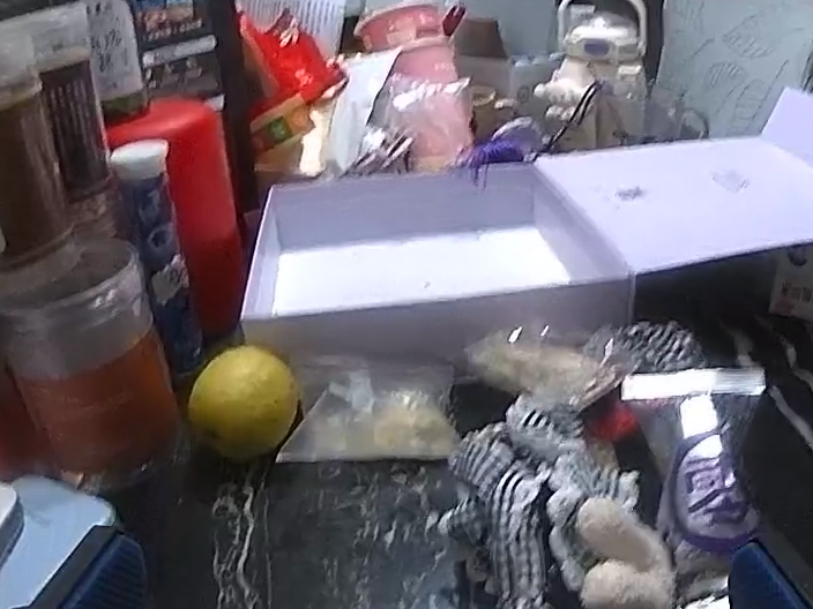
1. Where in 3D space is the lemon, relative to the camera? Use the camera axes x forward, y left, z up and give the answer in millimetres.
(334, 89, -38)
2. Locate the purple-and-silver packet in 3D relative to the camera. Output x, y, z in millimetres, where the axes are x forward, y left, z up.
(260, -110, -71)
